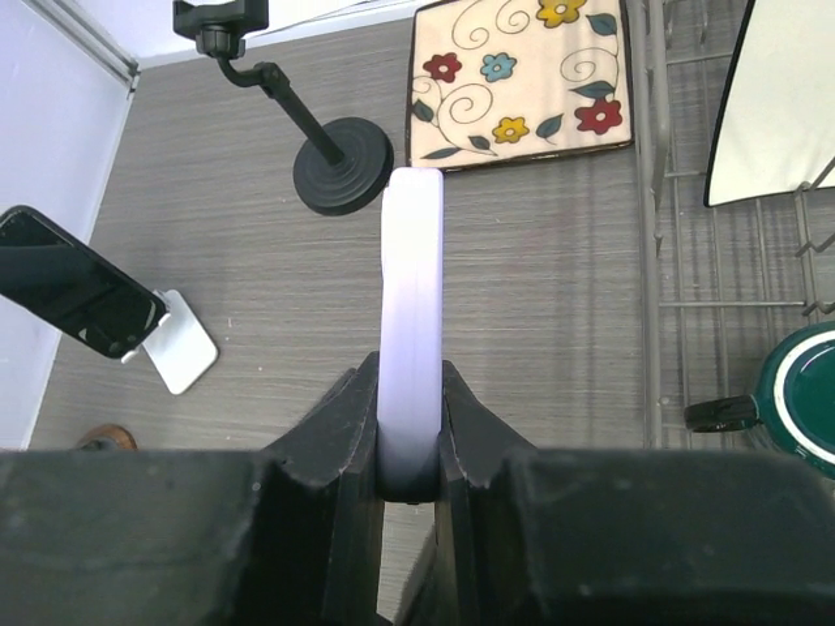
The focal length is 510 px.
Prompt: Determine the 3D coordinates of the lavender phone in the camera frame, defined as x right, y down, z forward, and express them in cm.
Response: -0.2, -1.1, 11.1

